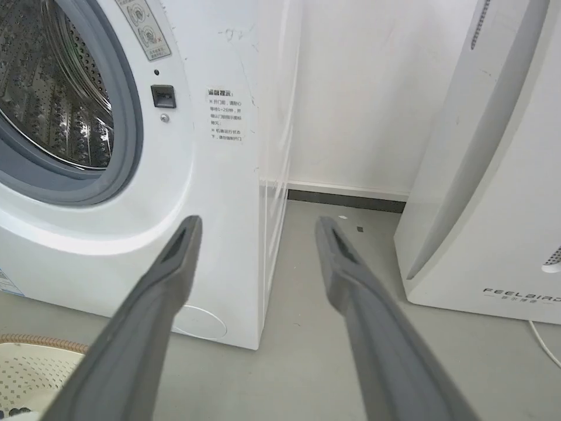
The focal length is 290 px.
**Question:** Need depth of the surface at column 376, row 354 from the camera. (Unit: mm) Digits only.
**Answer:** 67

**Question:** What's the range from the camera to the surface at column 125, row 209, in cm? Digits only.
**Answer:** 38.3

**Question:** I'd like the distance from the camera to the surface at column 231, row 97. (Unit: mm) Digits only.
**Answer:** 248

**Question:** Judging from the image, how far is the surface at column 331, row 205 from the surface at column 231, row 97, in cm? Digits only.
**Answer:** 73.9

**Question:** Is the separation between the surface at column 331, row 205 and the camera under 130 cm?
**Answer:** Yes

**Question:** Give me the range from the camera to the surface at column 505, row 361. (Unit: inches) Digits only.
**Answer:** 23.1

